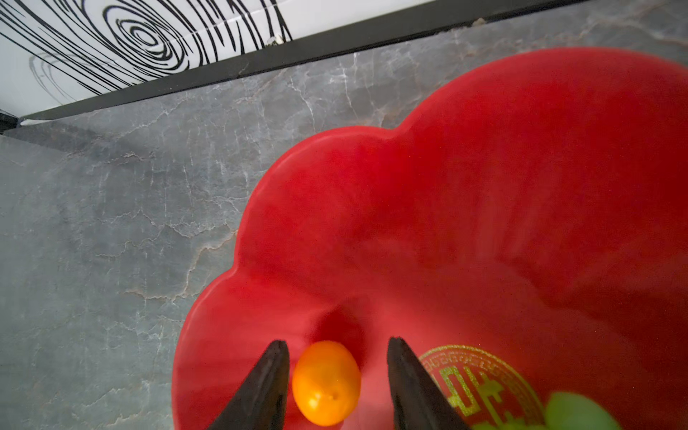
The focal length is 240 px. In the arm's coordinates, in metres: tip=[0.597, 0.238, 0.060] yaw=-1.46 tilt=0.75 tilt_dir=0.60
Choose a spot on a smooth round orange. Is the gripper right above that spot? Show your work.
Smooth round orange: at (326, 380)
Spot straight below the gripper: (363, 326)
Gap right in the image ≈ -0.009 m
Gap up in the image ≈ -0.016 m
Image right, in the arm's axes = (cos(yaw), sin(yaw)) = (cos(-1.46), sin(-1.46)) = (0.111, -0.994)
Image up, in the arm's axes = (-sin(yaw), cos(yaw)) = (0.994, 0.111)
Move = gap right * image right + gap up * image up = -0.009 * (0.111, -0.994) + (-0.016) * (0.994, 0.111) = (-0.017, 0.007) m
Goal = tip + move = (0.597, 0.238) + (-0.017, 0.007) = (0.580, 0.245) m
Distance to move = sqrt((-0.017)^2 + 0.007^2) = 0.018 m
Lined up (within 0.02 m)? 0.018 < 0.02, so yes
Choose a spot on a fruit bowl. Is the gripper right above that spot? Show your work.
Fruit bowl: at (483, 232)
Spot straight below the gripper: (363, 326)
Gap right in the image ≈ 0.059 m
Gap up in the image ≈ 0.044 m
Image right, in the arm's axes = (cos(yaw), sin(yaw)) = (cos(-1.46), sin(-1.46)) = (0.111, -0.994)
Image up, in the arm's axes = (-sin(yaw), cos(yaw)) = (0.994, 0.111)
Move = gap right * image right + gap up * image up = 0.059 * (0.111, -0.994) + 0.044 * (0.994, 0.111) = (0.050, -0.054) m
Goal = tip + move = (0.597, 0.238) + (0.050, -0.054) = (0.647, 0.184) m
Distance to move = sqrt(0.050^2 + (-0.054)^2) = 0.074 m
Lined up (within 0.02 m)? 0.074 >= 0.02, so no
